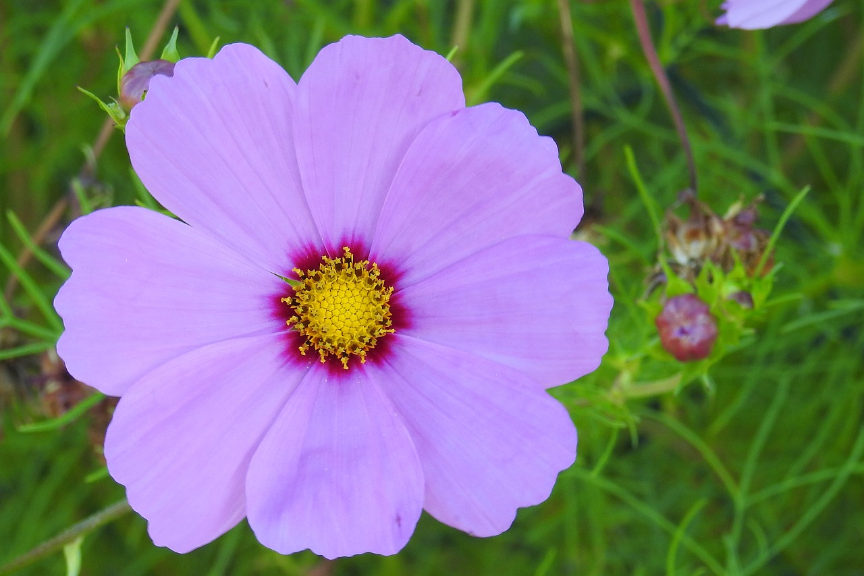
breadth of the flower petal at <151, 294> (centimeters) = 1.9
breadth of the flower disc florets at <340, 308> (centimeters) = 1.4
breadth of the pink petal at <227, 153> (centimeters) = 1.9
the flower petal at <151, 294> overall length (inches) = 1.1
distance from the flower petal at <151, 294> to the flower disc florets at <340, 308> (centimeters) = 2.8
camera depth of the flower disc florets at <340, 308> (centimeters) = 17.8
